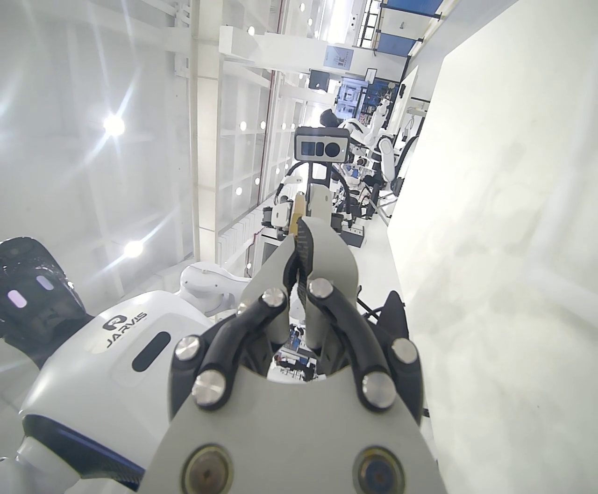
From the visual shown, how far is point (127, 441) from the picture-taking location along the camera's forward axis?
0.267m

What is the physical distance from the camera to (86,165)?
8.244ft

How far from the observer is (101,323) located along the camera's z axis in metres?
0.350

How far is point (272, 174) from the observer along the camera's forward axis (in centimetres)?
619.1

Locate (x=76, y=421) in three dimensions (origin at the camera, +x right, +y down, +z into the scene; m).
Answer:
(-0.290, 0.238, 0.256)

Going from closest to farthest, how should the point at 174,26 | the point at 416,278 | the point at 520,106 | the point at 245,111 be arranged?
1. the point at 520,106
2. the point at 416,278
3. the point at 174,26
4. the point at 245,111

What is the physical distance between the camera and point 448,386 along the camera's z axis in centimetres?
30.3

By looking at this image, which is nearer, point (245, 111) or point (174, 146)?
point (174, 146)

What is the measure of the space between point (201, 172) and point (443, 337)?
4.273 m

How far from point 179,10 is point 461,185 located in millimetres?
4406

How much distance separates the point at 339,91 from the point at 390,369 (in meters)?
5.861

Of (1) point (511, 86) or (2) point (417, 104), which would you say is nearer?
(1) point (511, 86)

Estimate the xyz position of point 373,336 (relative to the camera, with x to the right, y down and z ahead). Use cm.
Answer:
(2.5, 3.3, 7.4)

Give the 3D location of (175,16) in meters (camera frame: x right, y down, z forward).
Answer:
(-1.723, -3.093, 2.855)

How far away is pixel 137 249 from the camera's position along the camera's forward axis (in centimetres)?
342.1

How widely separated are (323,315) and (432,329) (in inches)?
15.69

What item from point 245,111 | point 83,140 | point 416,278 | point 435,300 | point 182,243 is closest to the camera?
point 435,300

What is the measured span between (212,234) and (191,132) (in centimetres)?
183.1

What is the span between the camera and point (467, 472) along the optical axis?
0.217 m

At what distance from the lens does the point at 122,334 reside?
1.087ft

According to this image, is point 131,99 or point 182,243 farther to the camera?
point 182,243

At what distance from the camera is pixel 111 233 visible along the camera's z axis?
301.6cm

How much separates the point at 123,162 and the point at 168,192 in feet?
2.743
